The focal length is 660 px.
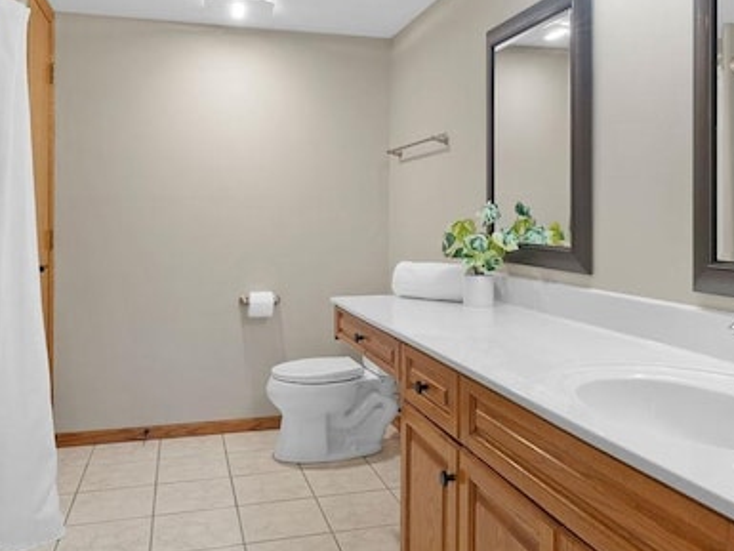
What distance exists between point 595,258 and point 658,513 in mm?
1288

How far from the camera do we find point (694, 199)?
164 cm

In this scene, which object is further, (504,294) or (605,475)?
(504,294)

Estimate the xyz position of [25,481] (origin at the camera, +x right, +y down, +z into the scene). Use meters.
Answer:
(-1.19, 0.72, 2.25)

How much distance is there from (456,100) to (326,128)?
3.18ft

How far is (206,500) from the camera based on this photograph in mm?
2704

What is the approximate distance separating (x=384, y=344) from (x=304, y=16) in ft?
6.79

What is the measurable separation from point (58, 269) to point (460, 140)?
2.09 metres

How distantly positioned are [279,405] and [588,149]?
181 cm

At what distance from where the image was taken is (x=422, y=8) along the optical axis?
328cm

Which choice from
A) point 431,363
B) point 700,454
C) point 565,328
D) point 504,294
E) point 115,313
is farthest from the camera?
point 115,313

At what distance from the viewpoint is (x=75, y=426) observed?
3.36 meters

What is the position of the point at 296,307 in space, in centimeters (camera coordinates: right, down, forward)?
(-40, 18, 370)

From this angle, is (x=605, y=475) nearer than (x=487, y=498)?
Yes

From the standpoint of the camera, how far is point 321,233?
3729 mm

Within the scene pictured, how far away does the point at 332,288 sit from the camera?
3.76 metres

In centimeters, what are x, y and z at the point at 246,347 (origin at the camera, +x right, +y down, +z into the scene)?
(-67, 40, 362)

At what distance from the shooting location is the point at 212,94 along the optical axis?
3515 millimetres

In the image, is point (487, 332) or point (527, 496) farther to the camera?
point (487, 332)

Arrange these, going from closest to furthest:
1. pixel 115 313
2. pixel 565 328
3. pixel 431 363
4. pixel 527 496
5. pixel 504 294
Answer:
1. pixel 527 496
2. pixel 431 363
3. pixel 565 328
4. pixel 504 294
5. pixel 115 313

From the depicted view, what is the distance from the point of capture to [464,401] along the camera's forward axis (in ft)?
4.67

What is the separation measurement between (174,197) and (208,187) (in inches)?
7.4

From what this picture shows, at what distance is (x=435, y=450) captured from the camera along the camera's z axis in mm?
1598
